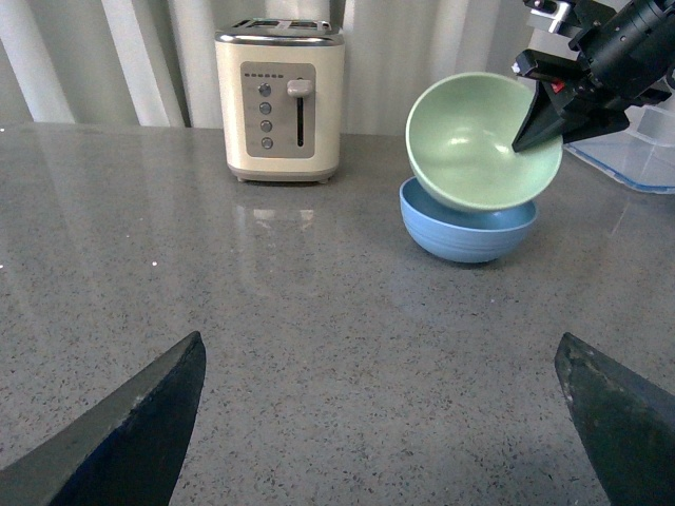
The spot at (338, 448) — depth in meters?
roughly 0.245m

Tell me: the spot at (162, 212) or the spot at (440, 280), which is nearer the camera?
the spot at (440, 280)

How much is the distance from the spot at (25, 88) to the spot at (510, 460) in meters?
roughly 0.909m

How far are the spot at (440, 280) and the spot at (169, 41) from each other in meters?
roughly 0.634m

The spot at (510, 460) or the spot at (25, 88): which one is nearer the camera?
the spot at (510, 460)

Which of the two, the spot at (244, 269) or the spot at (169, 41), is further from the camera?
the spot at (169, 41)

